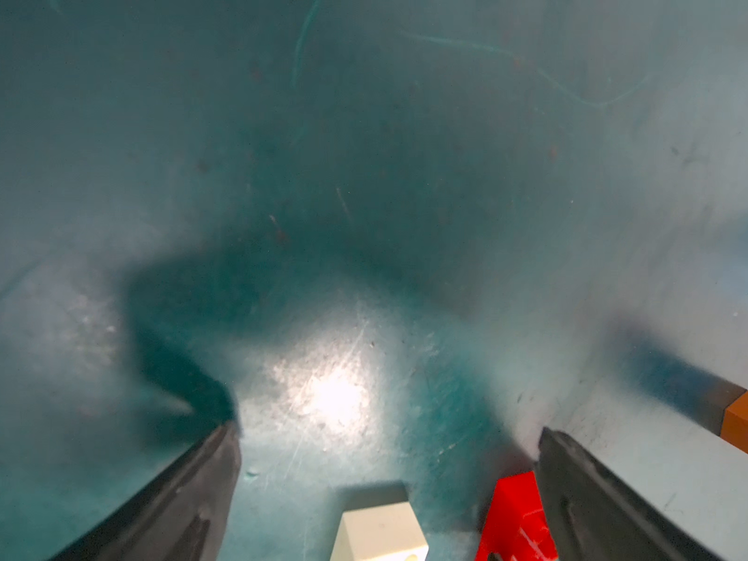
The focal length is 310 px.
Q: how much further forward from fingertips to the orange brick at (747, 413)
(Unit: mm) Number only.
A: 106
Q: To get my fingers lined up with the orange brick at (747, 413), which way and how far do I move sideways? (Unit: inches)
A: right by 10.8
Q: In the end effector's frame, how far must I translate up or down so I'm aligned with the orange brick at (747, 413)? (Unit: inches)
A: down by 4.3
